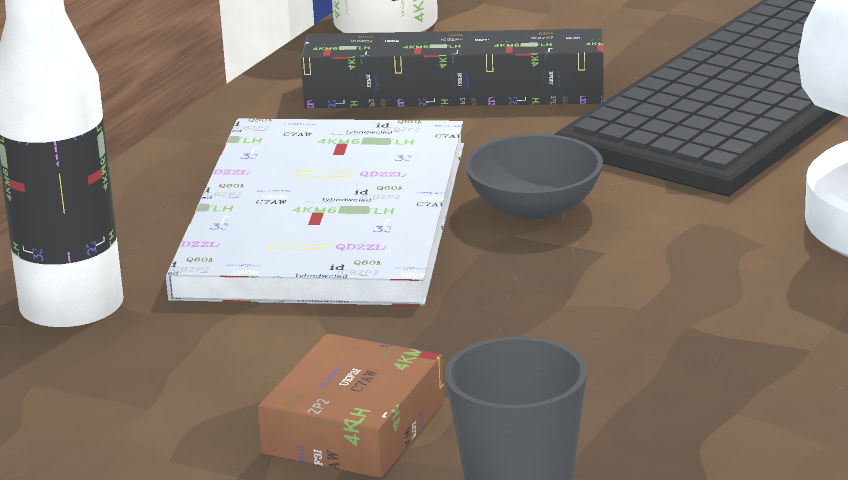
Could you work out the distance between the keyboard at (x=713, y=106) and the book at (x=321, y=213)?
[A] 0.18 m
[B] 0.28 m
[B] 0.28 m
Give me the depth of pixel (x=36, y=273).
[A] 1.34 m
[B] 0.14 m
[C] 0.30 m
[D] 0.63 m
[A] 1.34 m
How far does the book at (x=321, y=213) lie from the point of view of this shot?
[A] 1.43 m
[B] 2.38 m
[A] 1.43 m
